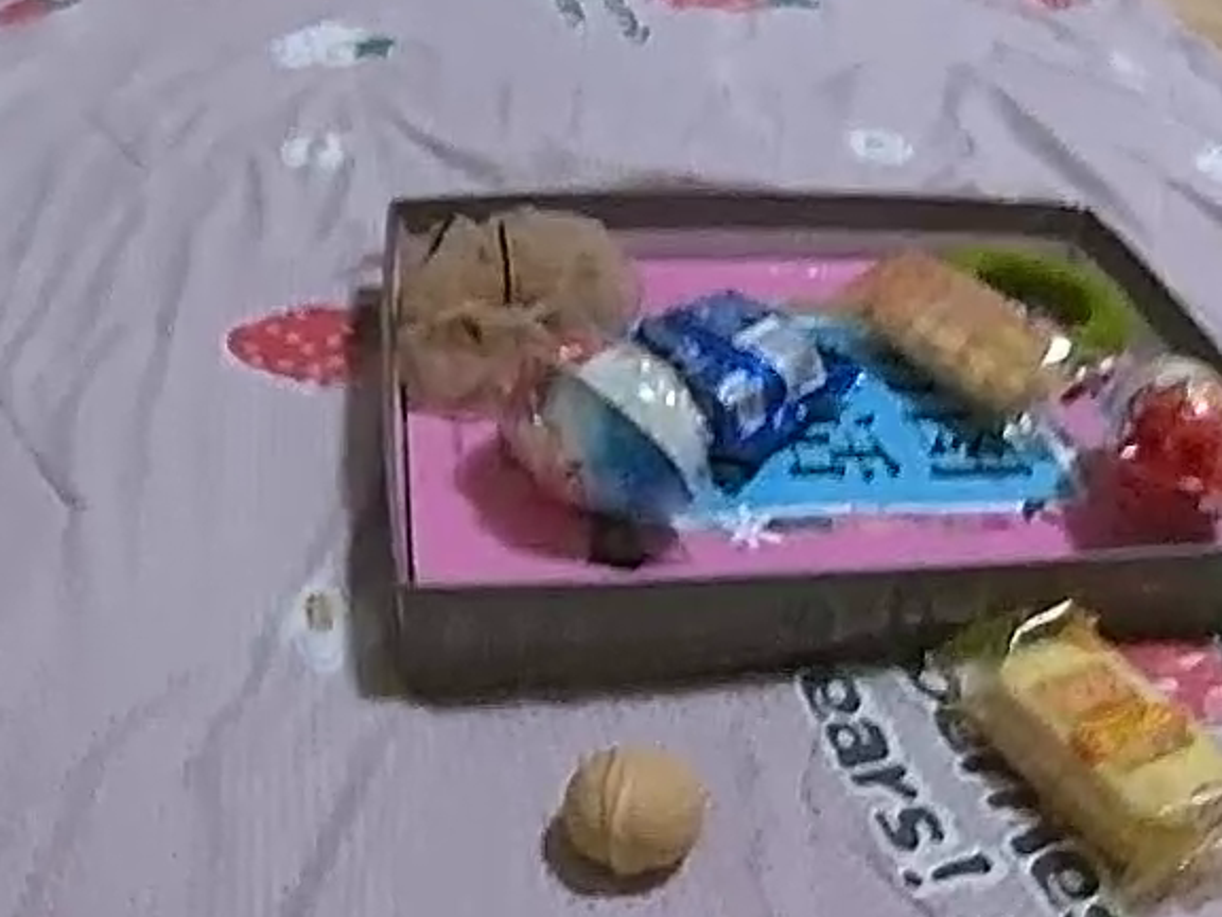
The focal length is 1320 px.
Q: Could you tell me whether the walnut would fit into a gap 2 cm wide? (yes/no)
A: no
Q: For the strawberry-print blanket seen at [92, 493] and the yellow snack packet, whose distance to the camera is larger?
A: strawberry-print blanket
Q: Which is nearer to the camera, would you say: the tray or the walnut?
A: walnut
